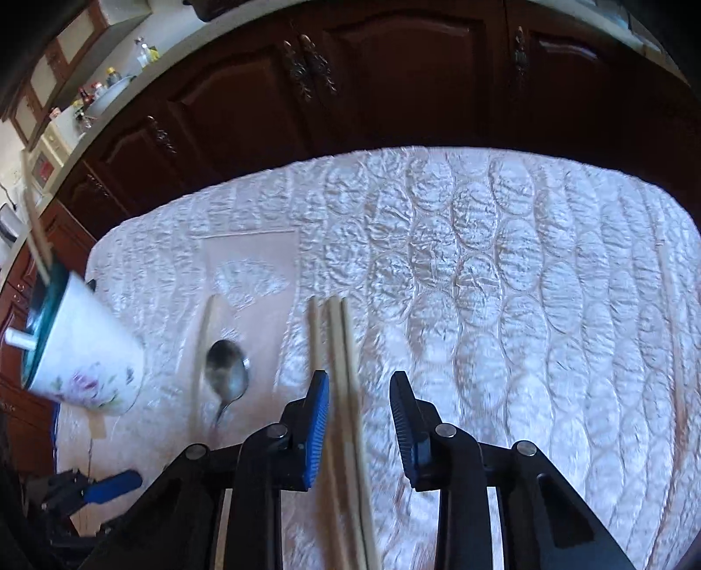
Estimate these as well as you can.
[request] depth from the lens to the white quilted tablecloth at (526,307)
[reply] That's 13.7 cm.
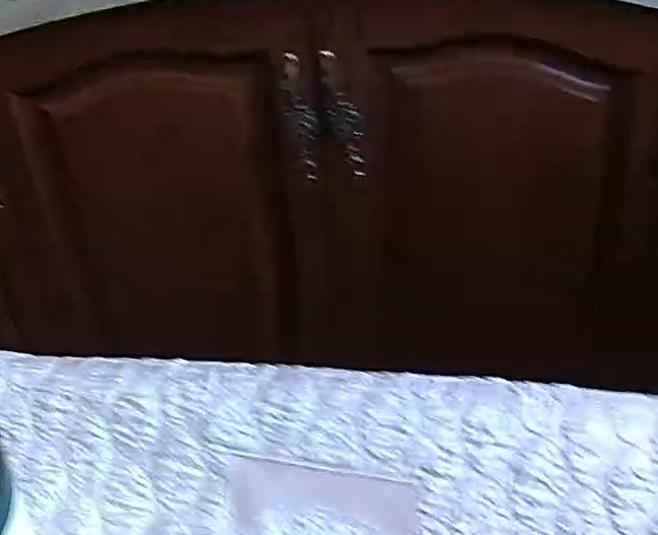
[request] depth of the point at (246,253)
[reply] That's 76.0 cm.
